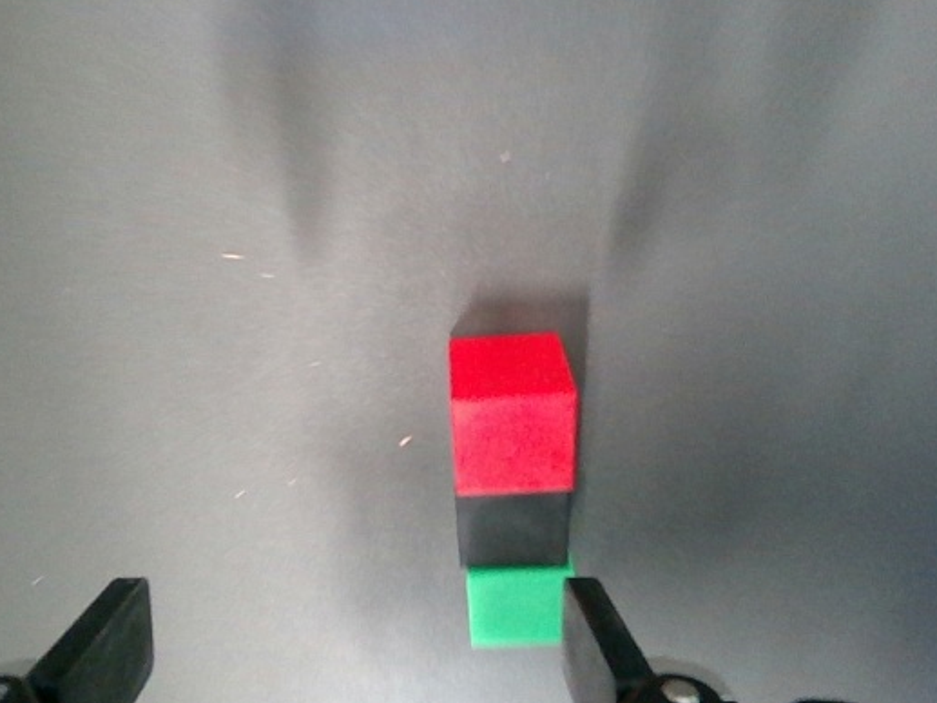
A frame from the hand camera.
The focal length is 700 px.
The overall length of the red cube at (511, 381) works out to 4.6 cm.
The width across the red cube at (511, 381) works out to 3.2 cm.
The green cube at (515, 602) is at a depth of 21.4 cm.
